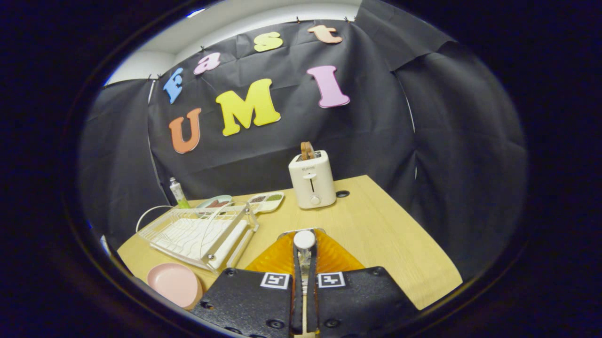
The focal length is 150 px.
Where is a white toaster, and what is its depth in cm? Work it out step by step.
Pixel: (310, 172)
Edge pixels: (292, 184), (332, 175)
Size in pixels = √((332 − 292)² + (184 − 175)²) = 41 px
Actual size ≈ 11.2 cm
Distance = focal length × actual size / size in pixels = 150 × 11.2 / 41 = 41.0 cm
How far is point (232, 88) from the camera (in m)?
0.64
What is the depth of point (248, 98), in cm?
65.4
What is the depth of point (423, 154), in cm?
60.6
